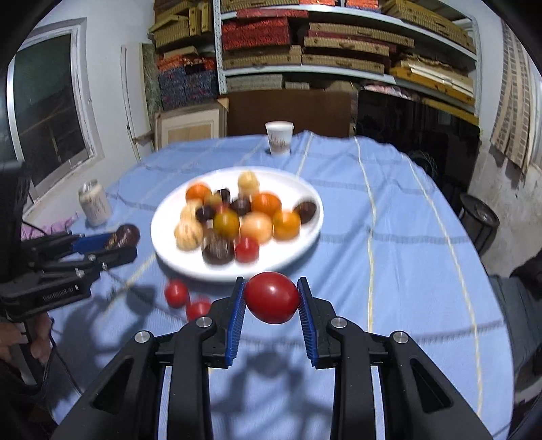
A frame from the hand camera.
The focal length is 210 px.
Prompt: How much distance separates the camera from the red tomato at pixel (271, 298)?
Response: About 10.1 cm.

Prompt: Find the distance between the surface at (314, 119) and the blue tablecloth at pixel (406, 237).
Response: About 116.9 cm.

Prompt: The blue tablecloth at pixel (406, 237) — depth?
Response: About 28.0 cm.

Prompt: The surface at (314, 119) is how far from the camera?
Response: About 119.4 cm.

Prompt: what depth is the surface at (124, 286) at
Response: About 23.1 cm.

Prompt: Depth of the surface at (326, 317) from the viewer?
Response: About 8.0 cm.

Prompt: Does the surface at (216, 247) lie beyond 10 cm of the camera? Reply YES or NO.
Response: YES.

